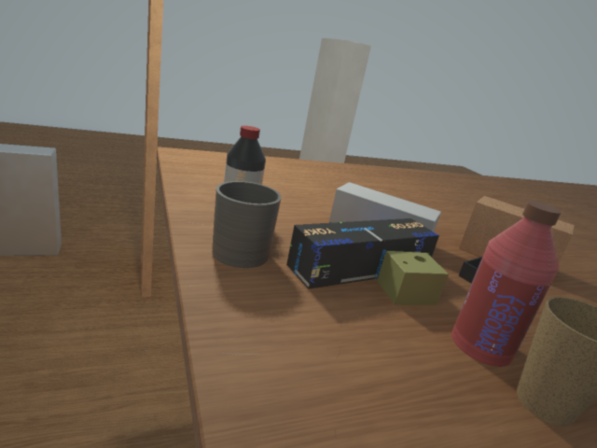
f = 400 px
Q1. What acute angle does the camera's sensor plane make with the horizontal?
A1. about 67°

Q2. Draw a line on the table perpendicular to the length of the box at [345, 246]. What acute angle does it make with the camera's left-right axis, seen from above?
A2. about 57°

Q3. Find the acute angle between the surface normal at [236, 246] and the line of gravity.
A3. about 88°

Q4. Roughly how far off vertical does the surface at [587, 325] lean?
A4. about 6°

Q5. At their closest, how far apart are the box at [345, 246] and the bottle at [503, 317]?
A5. about 5 inches

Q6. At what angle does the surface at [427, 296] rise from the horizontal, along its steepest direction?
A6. about 90°

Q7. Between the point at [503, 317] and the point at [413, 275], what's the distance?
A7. about 4 inches

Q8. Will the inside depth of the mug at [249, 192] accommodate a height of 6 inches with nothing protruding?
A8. no

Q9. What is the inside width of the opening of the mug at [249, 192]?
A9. about 3 inches

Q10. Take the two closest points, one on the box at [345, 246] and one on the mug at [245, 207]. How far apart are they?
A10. about 1 inch

